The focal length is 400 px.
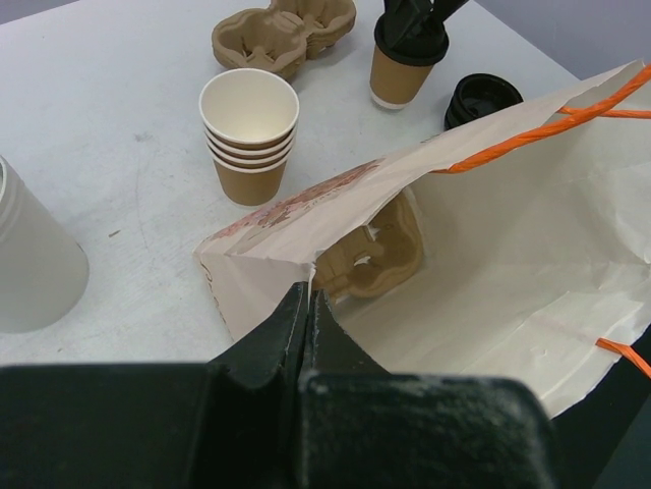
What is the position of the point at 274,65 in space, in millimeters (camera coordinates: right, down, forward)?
(-59, -221, 479)

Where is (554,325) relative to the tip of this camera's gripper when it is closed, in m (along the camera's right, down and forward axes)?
(0.141, 0.028, 0.084)

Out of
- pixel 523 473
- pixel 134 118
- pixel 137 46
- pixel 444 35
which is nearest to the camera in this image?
pixel 523 473

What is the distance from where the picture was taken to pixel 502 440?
3.0 centimetres

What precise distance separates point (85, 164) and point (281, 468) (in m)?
0.483

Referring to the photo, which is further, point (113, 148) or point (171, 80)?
point (171, 80)

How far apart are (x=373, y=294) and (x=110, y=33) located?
0.508 metres

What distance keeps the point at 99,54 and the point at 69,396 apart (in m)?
0.625

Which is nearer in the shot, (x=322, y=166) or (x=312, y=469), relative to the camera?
(x=312, y=469)

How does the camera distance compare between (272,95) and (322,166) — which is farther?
(322,166)

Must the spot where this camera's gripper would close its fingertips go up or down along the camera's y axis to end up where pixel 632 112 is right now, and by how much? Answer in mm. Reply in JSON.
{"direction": "up", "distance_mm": 84}

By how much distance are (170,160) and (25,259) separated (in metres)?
0.209

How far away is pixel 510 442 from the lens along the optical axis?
0.030 meters

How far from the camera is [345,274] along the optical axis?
0.372 metres

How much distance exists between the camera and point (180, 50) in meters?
0.547

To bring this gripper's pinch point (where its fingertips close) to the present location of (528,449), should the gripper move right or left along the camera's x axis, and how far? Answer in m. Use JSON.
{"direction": "right", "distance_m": 0.020}

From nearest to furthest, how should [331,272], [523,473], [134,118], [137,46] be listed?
[523,473] → [331,272] → [134,118] → [137,46]

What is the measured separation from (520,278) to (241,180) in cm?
26.0

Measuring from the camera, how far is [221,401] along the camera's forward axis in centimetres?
4.0

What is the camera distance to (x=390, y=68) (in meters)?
0.464

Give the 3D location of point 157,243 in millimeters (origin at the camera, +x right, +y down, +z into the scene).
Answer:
(-176, -6, 422)

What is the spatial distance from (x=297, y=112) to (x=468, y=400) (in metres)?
0.349

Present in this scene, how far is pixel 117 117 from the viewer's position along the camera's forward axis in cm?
48.5

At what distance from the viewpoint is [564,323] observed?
230 millimetres

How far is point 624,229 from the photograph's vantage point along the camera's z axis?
0.227m

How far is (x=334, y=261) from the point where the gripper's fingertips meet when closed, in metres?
0.219

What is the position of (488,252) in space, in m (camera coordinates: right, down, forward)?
(0.128, 0.002, 0.309)
